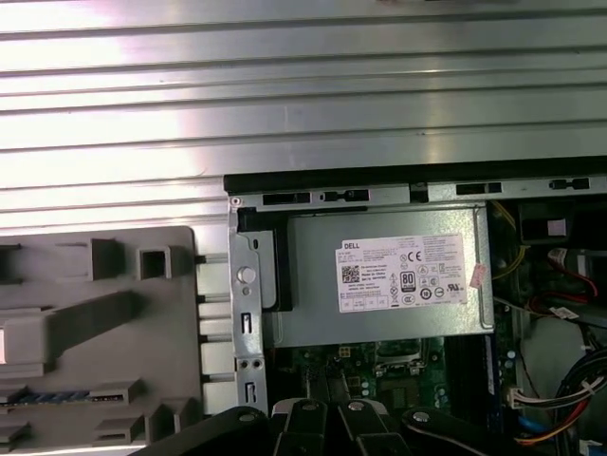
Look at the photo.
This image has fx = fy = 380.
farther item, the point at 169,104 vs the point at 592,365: The point at 169,104
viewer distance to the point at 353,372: 35.9 cm
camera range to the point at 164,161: 38.2 cm
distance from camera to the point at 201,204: 38.2 cm
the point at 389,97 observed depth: 39.0 cm
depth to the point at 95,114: 38.3 cm
